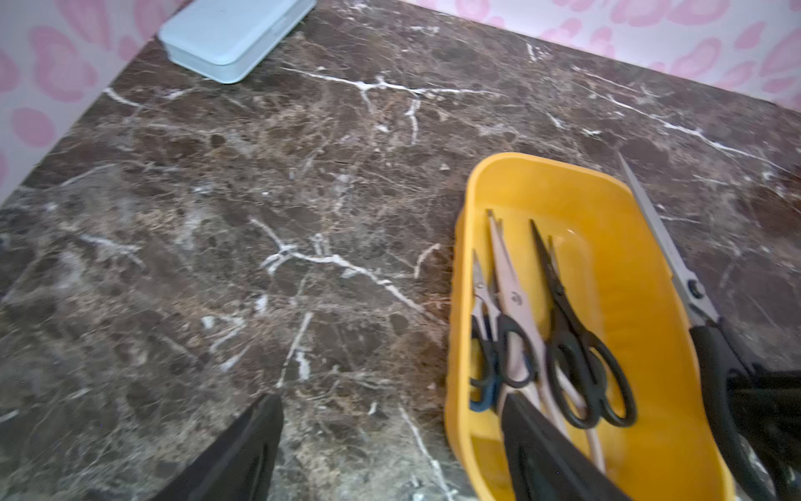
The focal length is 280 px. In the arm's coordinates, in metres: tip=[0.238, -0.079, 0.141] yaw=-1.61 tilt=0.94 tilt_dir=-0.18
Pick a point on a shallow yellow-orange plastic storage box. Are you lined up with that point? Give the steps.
Shallow yellow-orange plastic storage box: at (663, 458)
Going straight down, the gripper lands at: (359, 402)
Error right in the image ≈ 0.200 m
Error up in the image ≈ -0.032 m
Image right, in the arm's axes = (cos(yaw), sin(yaw)) = (cos(-1.61), sin(-1.61)) = (-0.039, -0.999)
Image up, in the arm's axes = (-sin(yaw), cos(yaw)) = (0.999, -0.039)
Move = error right × image right + error up × image up = 0.200 × (-0.039, -0.999) + (-0.032) × (0.999, -0.039) = (-0.040, -0.199) m
Goal = tip + move = (0.238, -0.079) + (-0.040, -0.199) = (0.198, -0.278) m
Distance to move = √((-0.040)² + (-0.199)²) = 0.203 m
Lined up (within 0.02 m)? 0.203 ≥ 0.02, so no
